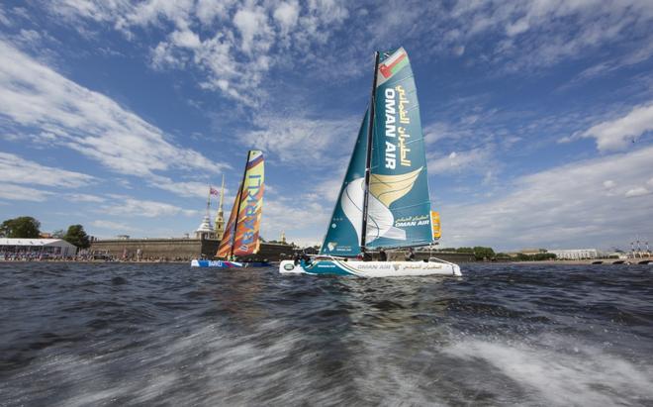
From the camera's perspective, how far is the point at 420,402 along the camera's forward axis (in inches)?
107

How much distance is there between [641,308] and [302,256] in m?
13.4

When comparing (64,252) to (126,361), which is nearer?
(126,361)

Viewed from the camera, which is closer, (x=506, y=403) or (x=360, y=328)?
(x=506, y=403)

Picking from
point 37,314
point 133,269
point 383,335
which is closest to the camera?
point 383,335

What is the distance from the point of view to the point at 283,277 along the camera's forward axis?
18406 millimetres

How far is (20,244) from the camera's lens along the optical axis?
75.6 metres

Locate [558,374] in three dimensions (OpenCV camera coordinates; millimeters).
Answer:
(2512, 1853, 3381)

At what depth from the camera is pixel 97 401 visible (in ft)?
9.53

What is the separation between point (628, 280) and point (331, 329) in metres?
19.6

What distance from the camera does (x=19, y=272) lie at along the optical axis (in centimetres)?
2386

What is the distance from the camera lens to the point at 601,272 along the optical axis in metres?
27.6

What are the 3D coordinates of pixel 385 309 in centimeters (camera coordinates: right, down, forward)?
(141, 253, 745)

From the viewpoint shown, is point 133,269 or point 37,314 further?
point 133,269

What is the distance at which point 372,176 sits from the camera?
62.2ft

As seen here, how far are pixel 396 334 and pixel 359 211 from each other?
44.1ft

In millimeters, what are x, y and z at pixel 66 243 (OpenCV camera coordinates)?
(-65296, 9950, 78500)

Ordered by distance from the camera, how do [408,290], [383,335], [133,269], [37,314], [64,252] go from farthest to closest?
[64,252], [133,269], [408,290], [37,314], [383,335]

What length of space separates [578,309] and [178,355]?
8.51 meters

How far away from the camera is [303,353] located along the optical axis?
4.16 meters

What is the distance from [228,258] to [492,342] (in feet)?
124

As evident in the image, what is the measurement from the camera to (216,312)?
7105 millimetres

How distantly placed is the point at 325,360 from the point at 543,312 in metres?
5.77
